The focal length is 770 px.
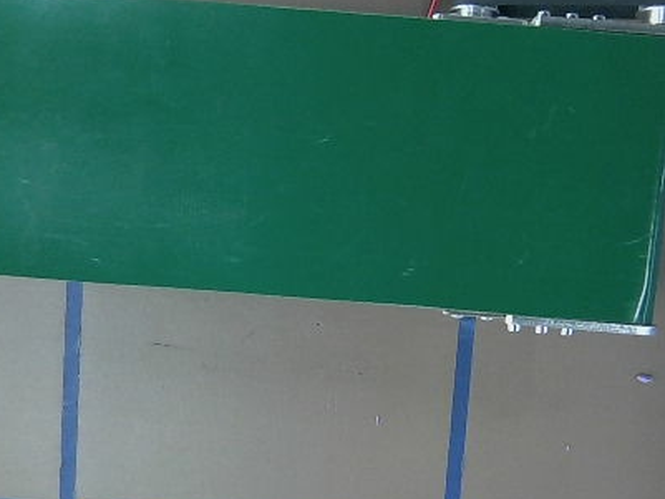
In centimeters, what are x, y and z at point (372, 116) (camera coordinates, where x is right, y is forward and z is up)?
(2.0, 39.4, 6.8)

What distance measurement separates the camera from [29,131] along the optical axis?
0.401 meters

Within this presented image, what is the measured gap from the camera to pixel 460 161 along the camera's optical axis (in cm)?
39.4

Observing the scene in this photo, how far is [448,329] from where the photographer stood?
0.469 m

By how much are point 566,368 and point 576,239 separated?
0.109m

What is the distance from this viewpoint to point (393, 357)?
0.471 m

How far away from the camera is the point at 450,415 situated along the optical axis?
18.60 inches

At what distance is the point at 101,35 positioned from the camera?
15.60 inches

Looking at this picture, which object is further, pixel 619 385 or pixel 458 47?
pixel 619 385

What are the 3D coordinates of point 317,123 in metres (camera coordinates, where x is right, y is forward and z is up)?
(-0.008, 0.395, 0.064)

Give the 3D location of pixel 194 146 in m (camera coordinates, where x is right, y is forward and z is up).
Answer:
(-0.070, 0.398, 0.053)

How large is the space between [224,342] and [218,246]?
9.5 centimetres

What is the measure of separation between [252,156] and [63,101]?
100mm

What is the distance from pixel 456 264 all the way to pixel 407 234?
0.030 meters

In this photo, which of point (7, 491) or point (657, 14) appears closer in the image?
point (657, 14)

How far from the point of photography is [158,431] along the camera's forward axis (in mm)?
479

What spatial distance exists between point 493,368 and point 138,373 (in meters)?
0.220

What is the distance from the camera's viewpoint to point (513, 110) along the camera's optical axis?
392 millimetres

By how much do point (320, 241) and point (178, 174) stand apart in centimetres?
8.1

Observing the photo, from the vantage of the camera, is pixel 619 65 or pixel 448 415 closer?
pixel 619 65

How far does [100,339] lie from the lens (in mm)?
476
